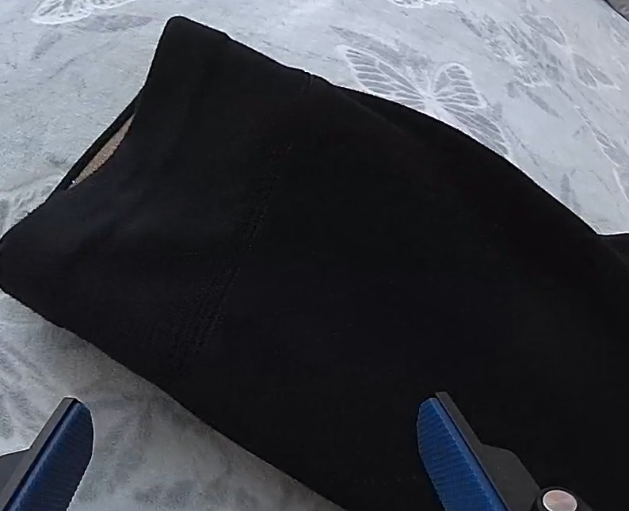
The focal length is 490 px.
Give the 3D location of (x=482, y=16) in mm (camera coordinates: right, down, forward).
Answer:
(183, -252, 457)

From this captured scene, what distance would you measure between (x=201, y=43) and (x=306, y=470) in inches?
7.33

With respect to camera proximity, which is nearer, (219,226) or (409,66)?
(219,226)

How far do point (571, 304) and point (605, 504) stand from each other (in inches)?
4.20

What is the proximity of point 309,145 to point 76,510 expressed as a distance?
0.557 ft

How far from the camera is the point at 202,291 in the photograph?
167mm

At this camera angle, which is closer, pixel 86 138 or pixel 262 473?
pixel 262 473

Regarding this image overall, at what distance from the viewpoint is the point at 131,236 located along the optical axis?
0.165 m

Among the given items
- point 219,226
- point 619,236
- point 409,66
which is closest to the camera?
point 219,226

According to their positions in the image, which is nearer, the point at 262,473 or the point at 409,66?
the point at 262,473

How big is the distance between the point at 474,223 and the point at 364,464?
0.414 ft

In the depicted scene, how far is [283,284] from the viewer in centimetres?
18.3

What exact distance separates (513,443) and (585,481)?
53 millimetres

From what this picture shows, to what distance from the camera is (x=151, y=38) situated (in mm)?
274

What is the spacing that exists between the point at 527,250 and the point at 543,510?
0.617 ft

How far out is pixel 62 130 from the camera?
218 millimetres

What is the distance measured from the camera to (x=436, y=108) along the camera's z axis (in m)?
0.323

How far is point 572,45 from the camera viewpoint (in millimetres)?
532

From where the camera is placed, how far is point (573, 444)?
20.2cm

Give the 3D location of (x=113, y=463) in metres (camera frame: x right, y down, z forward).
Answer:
(-0.069, 0.073, 0.151)

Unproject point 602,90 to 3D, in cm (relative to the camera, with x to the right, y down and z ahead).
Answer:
(34.1, -19.3, 48.1)

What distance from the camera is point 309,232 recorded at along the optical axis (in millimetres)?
196

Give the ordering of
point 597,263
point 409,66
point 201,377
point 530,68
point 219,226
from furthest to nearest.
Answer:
point 530,68 > point 409,66 > point 597,263 > point 219,226 > point 201,377
